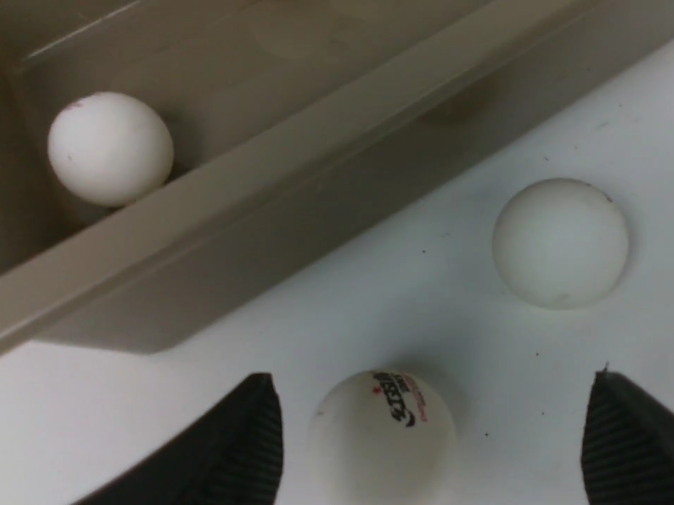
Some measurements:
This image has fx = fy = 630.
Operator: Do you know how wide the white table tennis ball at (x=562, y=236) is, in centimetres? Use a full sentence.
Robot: The real width of the white table tennis ball at (x=562, y=236) is roughly 3.9 cm.
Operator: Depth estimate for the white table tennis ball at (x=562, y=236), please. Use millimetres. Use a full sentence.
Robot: The z-distance from the camera to the white table tennis ball at (x=562, y=236) is 179 mm.
